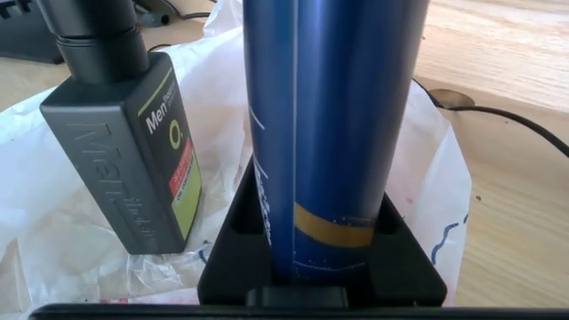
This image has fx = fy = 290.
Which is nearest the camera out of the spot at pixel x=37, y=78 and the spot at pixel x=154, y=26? The spot at pixel x=37, y=78.
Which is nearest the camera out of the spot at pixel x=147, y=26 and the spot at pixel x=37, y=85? The spot at pixel x=37, y=85.
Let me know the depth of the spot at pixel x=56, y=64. 31.1cm.
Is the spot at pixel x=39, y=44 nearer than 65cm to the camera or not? Yes.
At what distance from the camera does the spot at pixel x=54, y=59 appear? 31.0cm.
